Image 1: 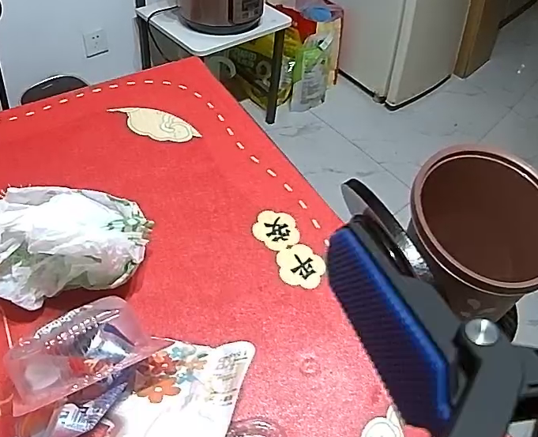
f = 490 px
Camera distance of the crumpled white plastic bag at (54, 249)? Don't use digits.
thirty-nine centimetres

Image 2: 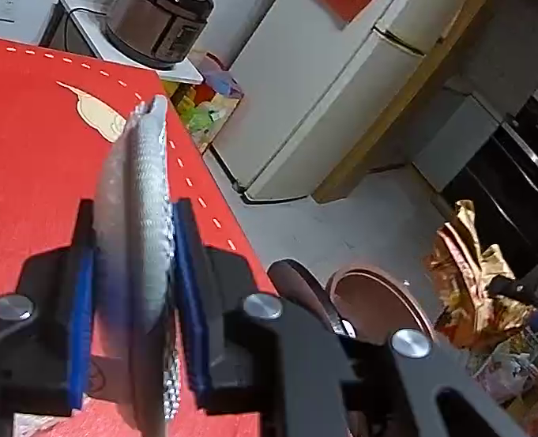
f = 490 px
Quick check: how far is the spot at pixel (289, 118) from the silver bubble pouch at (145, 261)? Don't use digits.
one hundred seventy-eight centimetres

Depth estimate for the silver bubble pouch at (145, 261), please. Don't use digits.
nine centimetres

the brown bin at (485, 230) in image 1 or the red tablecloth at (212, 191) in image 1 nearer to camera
the red tablecloth

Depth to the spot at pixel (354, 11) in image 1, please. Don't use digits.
one hundred seventy-nine centimetres

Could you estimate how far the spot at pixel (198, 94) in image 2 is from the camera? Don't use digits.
one hundred eighty-two centimetres

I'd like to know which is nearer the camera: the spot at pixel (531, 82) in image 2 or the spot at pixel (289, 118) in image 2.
the spot at pixel (289, 118) in image 2

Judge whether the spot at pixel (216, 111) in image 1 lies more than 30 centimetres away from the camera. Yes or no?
yes

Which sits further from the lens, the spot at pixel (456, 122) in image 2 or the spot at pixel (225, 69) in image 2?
the spot at pixel (456, 122) in image 2

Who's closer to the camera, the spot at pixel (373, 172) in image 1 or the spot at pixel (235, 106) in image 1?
the spot at pixel (235, 106) in image 1

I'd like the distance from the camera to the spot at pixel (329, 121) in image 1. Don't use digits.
one hundred eighty-five centimetres

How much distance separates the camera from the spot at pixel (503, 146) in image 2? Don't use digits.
three hundred eleven centimetres

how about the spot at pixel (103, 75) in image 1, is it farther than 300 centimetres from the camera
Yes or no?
no

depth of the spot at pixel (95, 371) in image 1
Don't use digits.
thirty-two centimetres

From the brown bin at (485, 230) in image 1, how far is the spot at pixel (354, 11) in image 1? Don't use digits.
one hundred thirty centimetres

